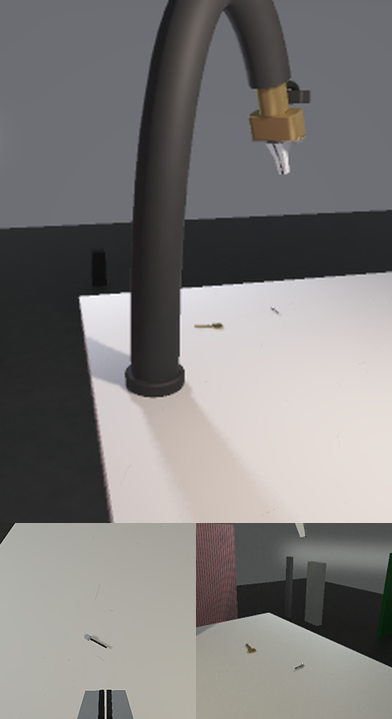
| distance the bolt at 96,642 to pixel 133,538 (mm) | 146 |
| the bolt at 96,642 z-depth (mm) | 398 |
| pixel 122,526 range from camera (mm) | 402 |
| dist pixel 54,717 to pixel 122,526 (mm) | 269 |
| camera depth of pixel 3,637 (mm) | 402 |
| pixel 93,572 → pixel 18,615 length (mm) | 114 |
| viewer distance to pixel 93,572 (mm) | 402 |
